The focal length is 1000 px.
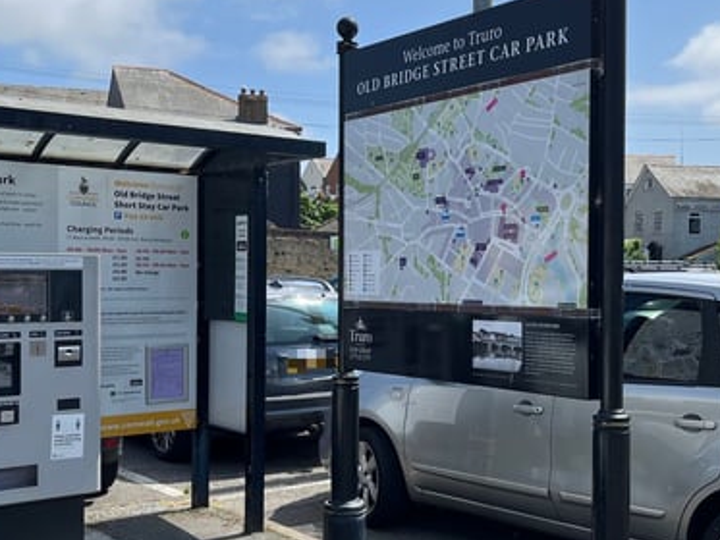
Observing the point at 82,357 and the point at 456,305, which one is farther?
the point at 82,357

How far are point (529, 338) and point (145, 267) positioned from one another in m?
3.21

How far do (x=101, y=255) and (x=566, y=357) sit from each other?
3.50 meters

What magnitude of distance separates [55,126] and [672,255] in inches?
2269

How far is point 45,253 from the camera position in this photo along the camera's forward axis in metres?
6.01

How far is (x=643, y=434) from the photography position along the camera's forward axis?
484 centimetres

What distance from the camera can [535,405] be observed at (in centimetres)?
536

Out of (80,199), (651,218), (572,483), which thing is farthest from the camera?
(651,218)

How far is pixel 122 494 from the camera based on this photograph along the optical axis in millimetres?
7432

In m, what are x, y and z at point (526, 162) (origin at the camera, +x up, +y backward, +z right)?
(0.46, -4.23, 0.71)

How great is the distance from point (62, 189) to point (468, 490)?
3.04m

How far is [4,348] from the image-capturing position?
5.41 metres

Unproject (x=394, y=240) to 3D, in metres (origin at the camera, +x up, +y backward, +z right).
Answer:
(0.15, -5.14, 0.18)

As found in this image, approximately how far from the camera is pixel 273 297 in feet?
30.6

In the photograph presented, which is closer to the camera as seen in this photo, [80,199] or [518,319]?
[518,319]

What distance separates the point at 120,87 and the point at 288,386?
1203 inches

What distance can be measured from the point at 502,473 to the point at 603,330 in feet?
6.55

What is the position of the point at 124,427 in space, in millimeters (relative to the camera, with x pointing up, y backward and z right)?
(-999, -6537, -1483)

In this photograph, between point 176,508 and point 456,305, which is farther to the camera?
point 176,508

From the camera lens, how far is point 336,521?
5134mm

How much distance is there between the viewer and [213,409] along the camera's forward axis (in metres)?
6.92

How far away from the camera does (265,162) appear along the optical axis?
20.6 feet

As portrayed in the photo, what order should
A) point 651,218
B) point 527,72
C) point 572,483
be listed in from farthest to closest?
point 651,218, point 572,483, point 527,72
